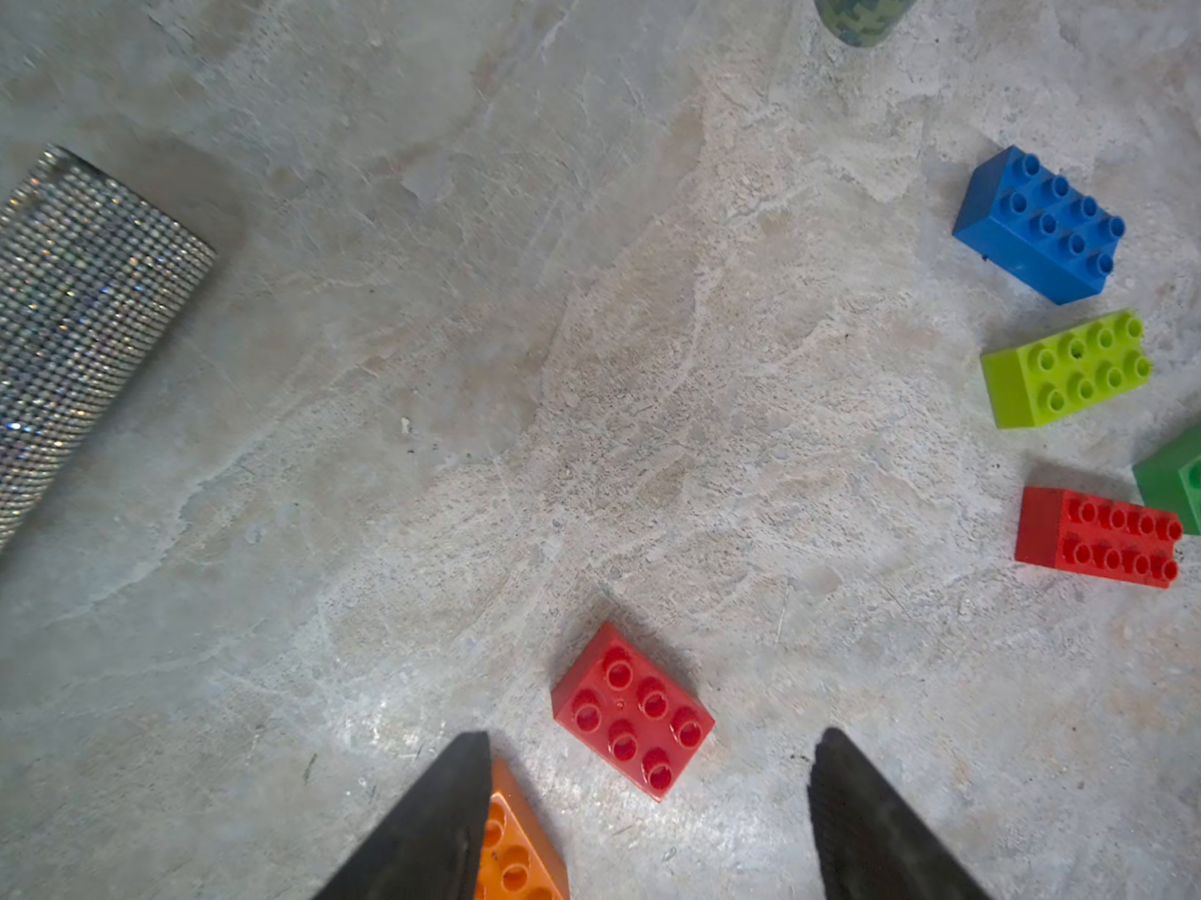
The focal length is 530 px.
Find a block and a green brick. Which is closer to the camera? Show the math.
Block: pixel (622, 705), depth ~ 17.5 cm
Green brick: pixel (1064, 373), depth ~ 21.8 cm
Comparison: 17.5 < 21.8
Closer to the camera: block
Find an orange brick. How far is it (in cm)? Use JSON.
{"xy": [521, 865], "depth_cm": 16.8}
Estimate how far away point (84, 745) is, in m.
0.16
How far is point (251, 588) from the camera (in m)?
0.17
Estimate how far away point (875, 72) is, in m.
0.22
